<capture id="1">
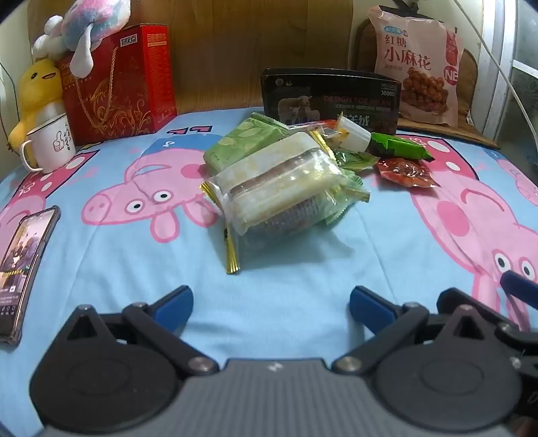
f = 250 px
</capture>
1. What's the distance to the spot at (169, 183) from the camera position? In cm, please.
Approximately 23.9 cm.
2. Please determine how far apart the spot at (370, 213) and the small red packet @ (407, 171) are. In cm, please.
Approximately 8.1 cm.
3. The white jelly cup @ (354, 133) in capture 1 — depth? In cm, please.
Approximately 26.9 cm.
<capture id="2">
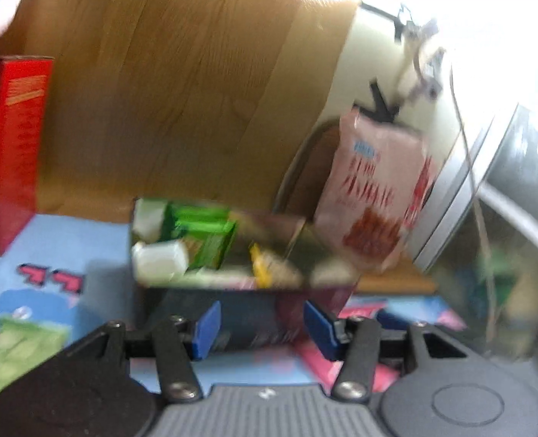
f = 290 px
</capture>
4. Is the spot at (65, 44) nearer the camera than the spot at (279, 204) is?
Yes.
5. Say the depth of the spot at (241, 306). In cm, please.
Approximately 20.4 cm.
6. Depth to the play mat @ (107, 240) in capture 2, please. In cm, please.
Approximately 29.9 cm.
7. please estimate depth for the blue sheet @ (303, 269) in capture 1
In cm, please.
Approximately 16.5 cm.
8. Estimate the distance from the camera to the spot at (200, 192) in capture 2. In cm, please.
Approximately 41.4 cm.
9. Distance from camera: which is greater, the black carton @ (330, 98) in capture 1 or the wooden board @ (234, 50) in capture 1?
The wooden board.
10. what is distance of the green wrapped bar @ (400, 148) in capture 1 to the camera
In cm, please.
Approximately 25.7 cm.
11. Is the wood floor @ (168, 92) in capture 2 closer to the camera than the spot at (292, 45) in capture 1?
Yes.
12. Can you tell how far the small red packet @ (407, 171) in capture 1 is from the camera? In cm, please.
Approximately 23.5 cm.
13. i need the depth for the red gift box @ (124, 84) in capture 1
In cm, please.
Approximately 30.5 cm.
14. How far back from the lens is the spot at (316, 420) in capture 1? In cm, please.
Approximately 4.1 cm.
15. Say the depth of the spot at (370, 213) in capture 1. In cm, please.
Approximately 20.5 cm.
